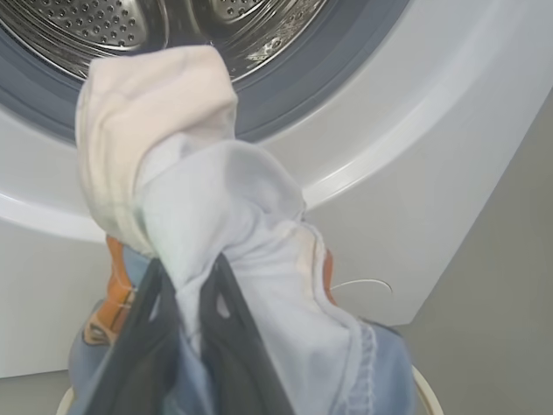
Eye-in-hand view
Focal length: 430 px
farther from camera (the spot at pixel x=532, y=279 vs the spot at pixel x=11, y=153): spot at pixel x=532, y=279
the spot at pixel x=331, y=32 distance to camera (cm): 34.0
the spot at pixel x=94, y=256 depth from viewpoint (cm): 35.6
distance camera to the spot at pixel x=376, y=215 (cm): 39.8
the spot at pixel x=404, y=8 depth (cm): 31.4
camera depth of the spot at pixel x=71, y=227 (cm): 33.1
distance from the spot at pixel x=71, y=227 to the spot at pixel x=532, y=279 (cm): 71.3
